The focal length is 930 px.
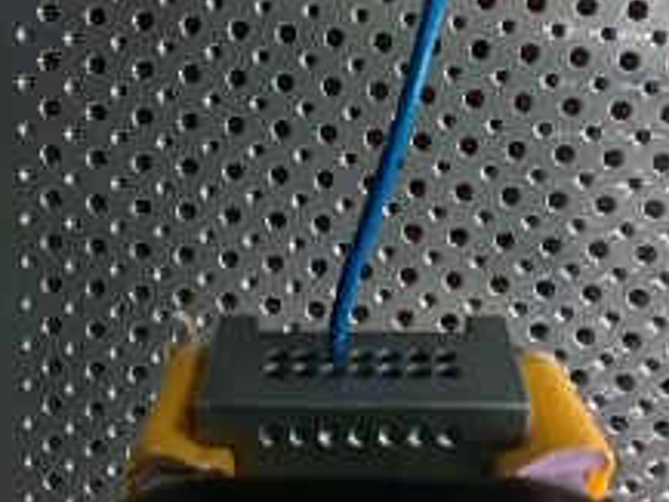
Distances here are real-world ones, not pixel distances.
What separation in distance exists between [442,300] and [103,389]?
0.164 metres

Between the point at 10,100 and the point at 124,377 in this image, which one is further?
the point at 124,377

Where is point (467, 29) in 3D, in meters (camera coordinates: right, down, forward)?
(0.054, -0.091, 0.377)

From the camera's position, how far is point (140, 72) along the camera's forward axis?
1.304 feet

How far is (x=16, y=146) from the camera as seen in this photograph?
1.336 ft

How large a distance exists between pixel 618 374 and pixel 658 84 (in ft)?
0.420

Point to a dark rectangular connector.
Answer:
[362, 386]

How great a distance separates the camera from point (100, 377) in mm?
435

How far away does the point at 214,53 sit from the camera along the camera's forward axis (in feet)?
1.284

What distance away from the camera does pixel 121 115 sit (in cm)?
40.0

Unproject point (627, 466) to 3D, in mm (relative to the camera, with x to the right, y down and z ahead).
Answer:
(134, 99, 425)

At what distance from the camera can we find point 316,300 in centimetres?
41.5

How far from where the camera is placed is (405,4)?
0.377 m

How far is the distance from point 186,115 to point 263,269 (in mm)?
75

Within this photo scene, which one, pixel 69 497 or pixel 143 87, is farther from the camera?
pixel 69 497

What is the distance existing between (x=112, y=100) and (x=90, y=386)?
135mm

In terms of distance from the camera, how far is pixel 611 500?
421 millimetres

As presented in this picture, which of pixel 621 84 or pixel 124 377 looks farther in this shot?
pixel 124 377
